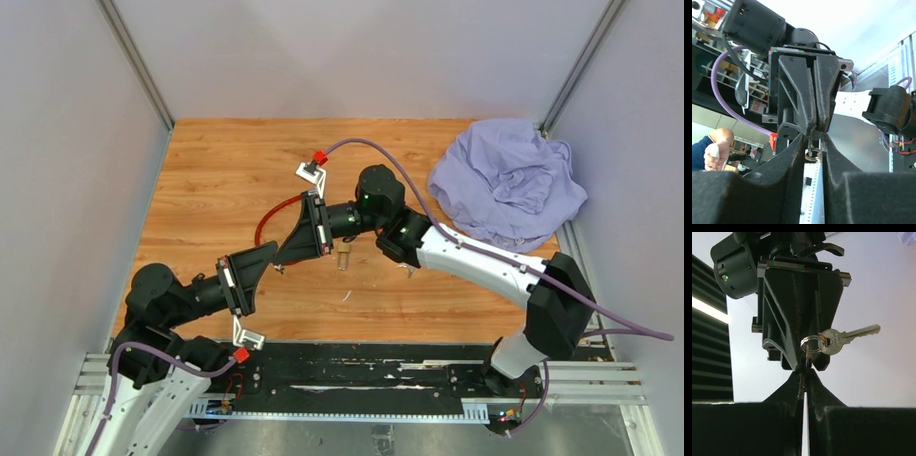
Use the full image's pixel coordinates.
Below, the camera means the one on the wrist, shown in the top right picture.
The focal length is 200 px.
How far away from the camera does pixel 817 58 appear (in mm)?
168

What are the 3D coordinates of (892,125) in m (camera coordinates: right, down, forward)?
(0.164, 0.025, 0.358)

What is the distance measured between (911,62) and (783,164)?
0.567 m

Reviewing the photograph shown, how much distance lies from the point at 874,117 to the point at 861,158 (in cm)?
24.2

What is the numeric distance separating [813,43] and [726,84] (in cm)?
432.3

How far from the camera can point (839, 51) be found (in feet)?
2.313

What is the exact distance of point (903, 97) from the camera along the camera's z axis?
0.356m

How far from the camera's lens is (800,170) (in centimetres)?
12.1

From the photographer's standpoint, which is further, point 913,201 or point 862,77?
point 862,77

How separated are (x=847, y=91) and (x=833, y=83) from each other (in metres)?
0.661

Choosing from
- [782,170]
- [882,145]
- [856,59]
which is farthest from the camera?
[856,59]

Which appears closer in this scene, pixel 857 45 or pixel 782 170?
pixel 782 170

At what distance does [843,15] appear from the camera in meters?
0.580

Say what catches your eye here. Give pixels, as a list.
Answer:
- key ring [812,154]

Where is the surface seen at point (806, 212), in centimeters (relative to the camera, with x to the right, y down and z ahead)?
(1.1, 36.2, 72.4)

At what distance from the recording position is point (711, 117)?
13.708 ft

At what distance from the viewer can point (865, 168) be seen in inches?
21.33

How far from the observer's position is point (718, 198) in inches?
1.43
